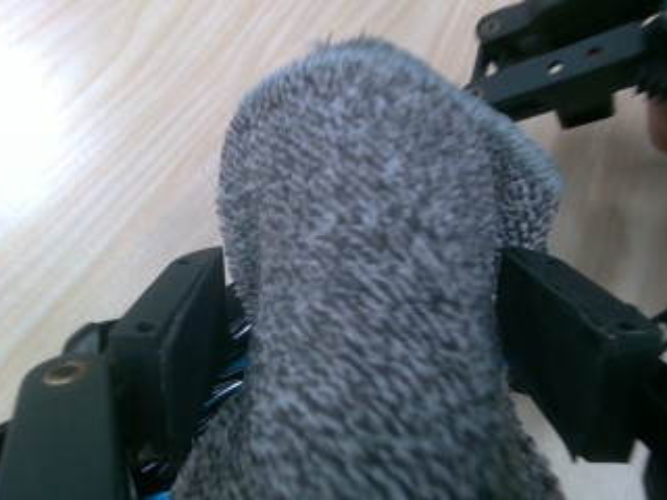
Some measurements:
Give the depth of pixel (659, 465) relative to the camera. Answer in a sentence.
Pixel (659, 465) appears at a camera distance of 0.064 m.
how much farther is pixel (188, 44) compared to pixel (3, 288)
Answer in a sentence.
Pixel (188, 44) is farther from the camera than pixel (3, 288) by 0.068 m.
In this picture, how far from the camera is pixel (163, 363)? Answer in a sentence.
Looking through the camera, pixel (163, 363) is about 0.067 m away.
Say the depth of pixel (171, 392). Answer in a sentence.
The distance between the lens and pixel (171, 392) is 0.069 m.
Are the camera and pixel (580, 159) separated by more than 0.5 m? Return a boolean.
False
